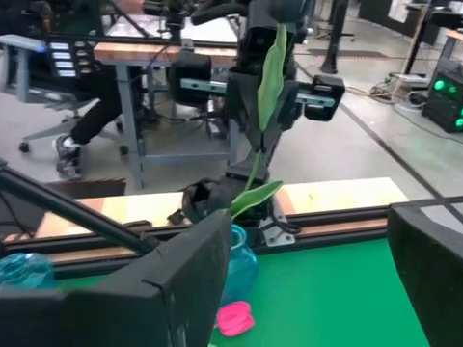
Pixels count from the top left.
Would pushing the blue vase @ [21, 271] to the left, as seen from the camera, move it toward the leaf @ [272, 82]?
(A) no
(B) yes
A
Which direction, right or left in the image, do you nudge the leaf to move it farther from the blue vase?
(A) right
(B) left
A
